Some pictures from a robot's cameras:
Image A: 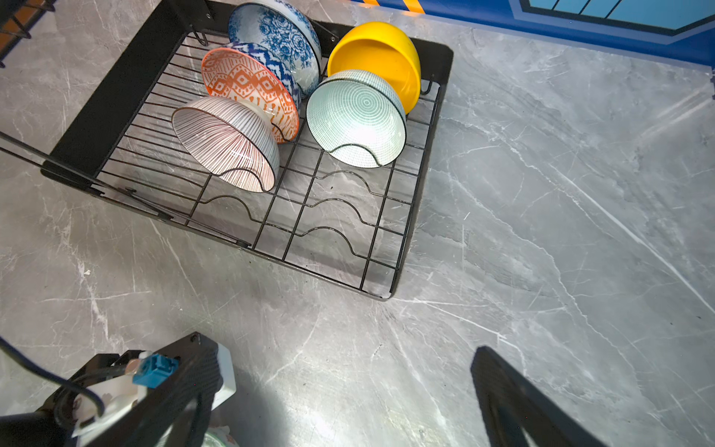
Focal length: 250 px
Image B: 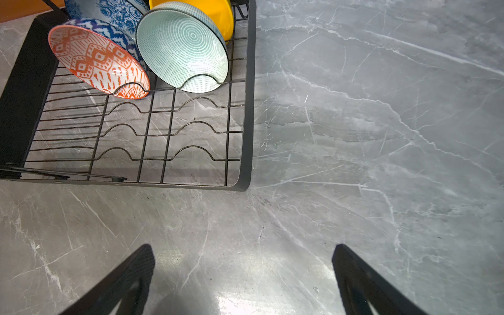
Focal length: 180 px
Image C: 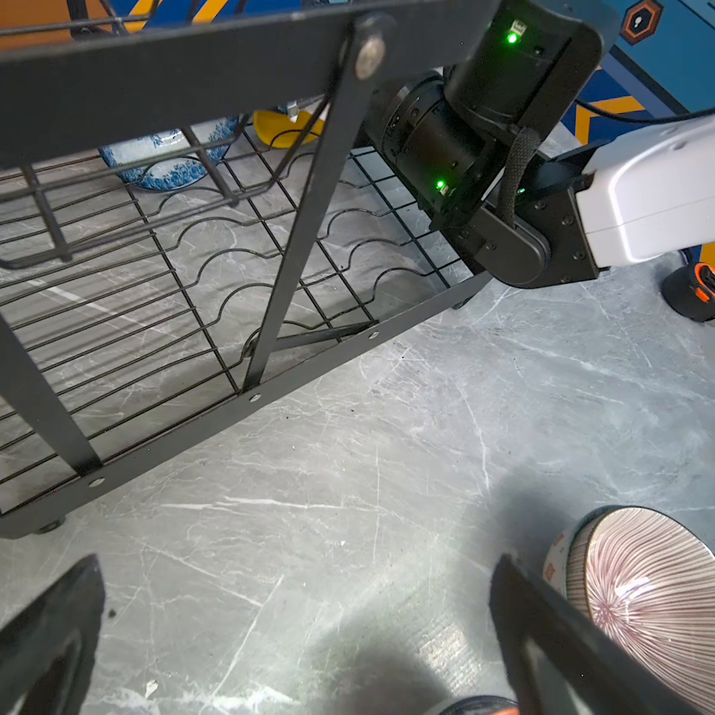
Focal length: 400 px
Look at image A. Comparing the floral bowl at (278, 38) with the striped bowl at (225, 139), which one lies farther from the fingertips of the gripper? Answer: The floral bowl
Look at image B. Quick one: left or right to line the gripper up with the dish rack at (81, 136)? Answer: Left
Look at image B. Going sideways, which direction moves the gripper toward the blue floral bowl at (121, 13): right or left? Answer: Left
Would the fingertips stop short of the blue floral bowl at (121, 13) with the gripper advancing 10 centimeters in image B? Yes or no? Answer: Yes
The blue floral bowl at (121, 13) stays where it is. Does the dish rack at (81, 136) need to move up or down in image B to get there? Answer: Up
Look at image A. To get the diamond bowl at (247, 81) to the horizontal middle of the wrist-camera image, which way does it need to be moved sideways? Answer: Right
